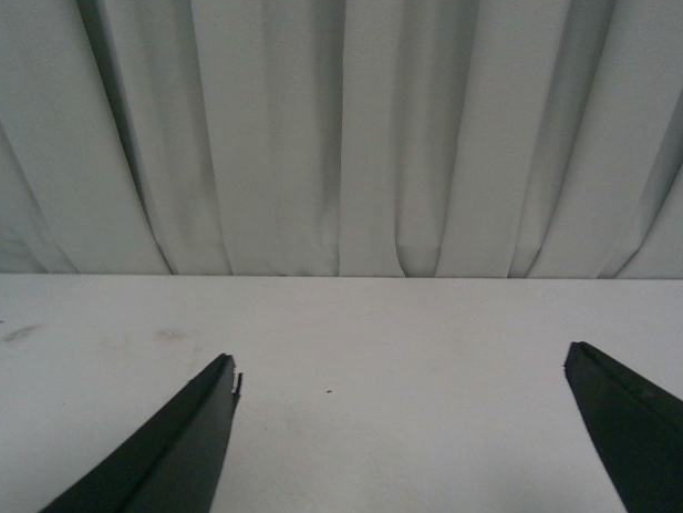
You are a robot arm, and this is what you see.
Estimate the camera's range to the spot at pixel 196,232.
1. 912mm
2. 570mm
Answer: 2
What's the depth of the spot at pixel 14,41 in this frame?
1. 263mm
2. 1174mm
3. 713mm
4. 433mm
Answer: 4
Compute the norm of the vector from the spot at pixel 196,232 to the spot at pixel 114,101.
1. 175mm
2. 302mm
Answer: 1
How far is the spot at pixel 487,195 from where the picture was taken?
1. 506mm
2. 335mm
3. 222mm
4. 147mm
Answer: 1
